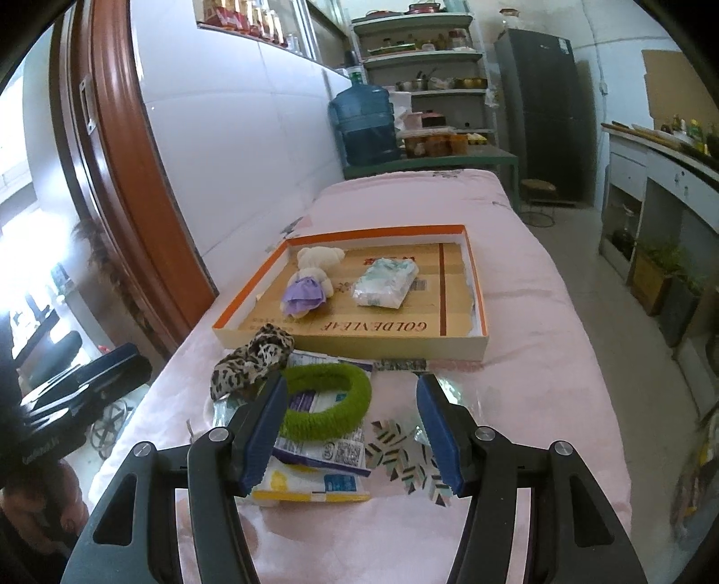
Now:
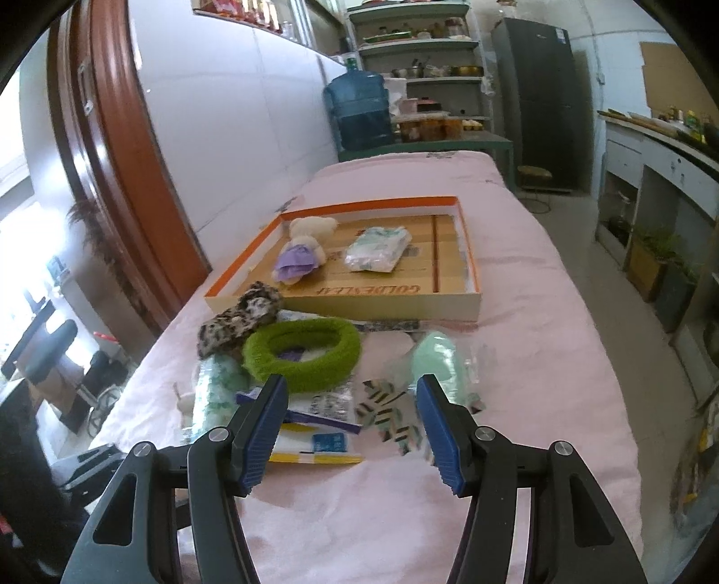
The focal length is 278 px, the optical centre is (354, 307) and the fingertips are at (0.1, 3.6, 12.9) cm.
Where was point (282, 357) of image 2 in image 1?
[295, 402]
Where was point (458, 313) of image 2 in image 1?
[465, 354]
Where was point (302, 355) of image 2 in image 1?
[313, 398]
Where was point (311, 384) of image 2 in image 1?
[324, 434]
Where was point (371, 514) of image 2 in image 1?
[380, 546]
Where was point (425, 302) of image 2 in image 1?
[432, 344]
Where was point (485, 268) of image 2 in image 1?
[493, 303]
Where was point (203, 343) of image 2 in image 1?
[216, 387]
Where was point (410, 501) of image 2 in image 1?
[416, 535]
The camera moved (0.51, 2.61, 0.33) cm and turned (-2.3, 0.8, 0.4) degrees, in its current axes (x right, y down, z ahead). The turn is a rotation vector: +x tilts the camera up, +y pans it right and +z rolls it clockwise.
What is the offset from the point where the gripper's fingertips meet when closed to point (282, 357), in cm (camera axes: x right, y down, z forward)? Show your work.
Same point in image 1: (295, 402)
Lens distortion: too large to triangulate
Estimated depth ≈ 18.9 cm
Right of the camera = (x - centre x) × depth / focal length = (282 - 354) × 18.9 / 278 = -4.9 cm
Down from the camera = (y - centre y) × depth / focal length = (357 - 307) × 18.9 / 278 = 3.4 cm
Offset = (right, down, depth) - fingertips = (-4.9, 3.4, 18.9) - (0.1, 3.6, 12.9) = (-5.0, -0.2, 6.0) cm
Would the fingertips close on that exact spot? no
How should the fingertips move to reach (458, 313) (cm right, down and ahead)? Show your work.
Same point in image 1: (465, 354)
Lens distortion: too large to triangulate
Estimated depth ≈ 22.7 cm
Right of the camera ≈ 8.9 cm
Down from the camera ≈ 0.5 cm
Offset = (right, down, depth) - fingertips = (8.9, 0.5, 22.7) - (0.1, 3.6, 12.9) = (8.8, -3.1, 9.8) cm
Would the fingertips close on that exact spot? no
